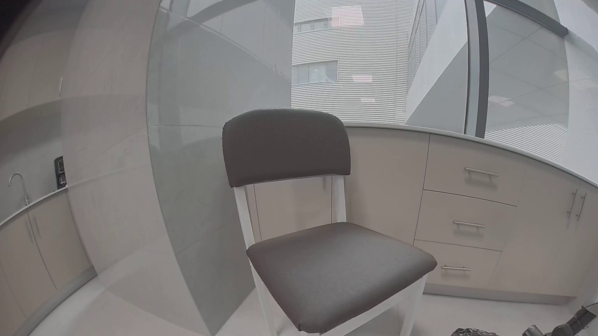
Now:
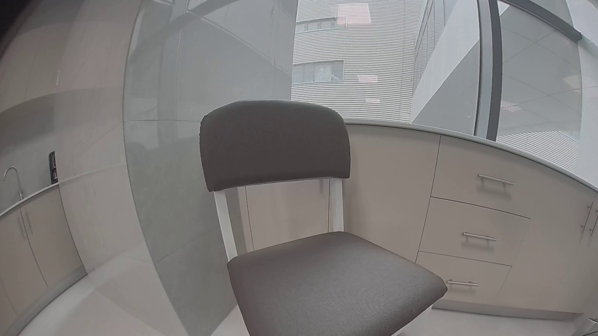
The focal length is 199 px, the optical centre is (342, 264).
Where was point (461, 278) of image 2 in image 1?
[455, 263]
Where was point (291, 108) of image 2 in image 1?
[299, 115]
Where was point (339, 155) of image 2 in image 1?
[341, 155]
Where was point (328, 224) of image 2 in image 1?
[331, 216]
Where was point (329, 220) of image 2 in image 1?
[333, 212]
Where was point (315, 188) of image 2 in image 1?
[319, 185]
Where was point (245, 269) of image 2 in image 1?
[265, 252]
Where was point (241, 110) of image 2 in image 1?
[258, 117]
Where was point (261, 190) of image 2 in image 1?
[269, 188]
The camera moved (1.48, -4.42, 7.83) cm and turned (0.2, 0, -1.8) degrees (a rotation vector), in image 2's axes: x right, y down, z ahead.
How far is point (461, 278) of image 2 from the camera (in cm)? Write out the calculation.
Match in image 1: (455, 263)
Lens distortion: too large to triangulate
Depth by eye: about 80.6 cm
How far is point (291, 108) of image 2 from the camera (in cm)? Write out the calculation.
Match in image 1: (299, 115)
Lens distortion: too large to triangulate
Depth by eye: about 39.5 cm
